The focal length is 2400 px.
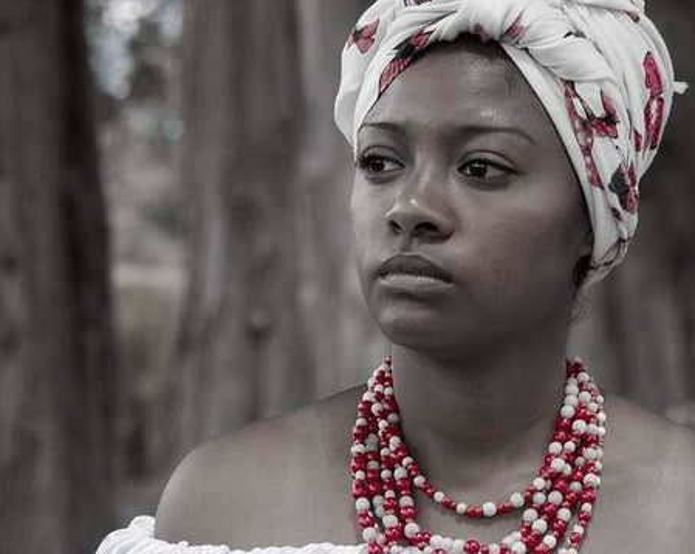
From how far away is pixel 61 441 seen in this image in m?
9.86

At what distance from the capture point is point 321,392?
1289 cm

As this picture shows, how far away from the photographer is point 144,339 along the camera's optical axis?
81.1 feet

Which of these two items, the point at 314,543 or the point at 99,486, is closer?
the point at 314,543

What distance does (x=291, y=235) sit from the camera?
39.0ft

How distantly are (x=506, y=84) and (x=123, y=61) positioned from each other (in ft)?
50.2

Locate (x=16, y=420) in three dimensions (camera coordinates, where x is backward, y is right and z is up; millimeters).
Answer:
(-9036, -1236, -536)

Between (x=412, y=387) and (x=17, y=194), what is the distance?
665 centimetres

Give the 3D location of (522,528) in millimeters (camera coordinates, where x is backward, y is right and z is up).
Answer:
(-2409, 176, -254)

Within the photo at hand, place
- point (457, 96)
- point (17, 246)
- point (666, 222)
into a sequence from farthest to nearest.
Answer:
point (666, 222)
point (17, 246)
point (457, 96)

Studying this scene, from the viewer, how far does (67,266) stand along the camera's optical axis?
10059 mm

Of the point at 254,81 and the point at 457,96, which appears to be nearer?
the point at 457,96

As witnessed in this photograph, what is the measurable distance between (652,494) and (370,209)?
0.41m

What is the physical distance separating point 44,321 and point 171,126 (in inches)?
764

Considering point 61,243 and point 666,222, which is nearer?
point 61,243

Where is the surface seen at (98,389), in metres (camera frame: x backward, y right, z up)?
(-10.29, -1.06, -0.48)

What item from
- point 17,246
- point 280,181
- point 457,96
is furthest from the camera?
point 280,181

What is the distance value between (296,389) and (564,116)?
993cm

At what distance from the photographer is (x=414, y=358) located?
8.18 feet

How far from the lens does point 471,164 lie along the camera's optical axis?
2.37 m

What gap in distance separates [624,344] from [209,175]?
17842 millimetres

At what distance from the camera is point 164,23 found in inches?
688

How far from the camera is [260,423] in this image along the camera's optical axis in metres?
2.57
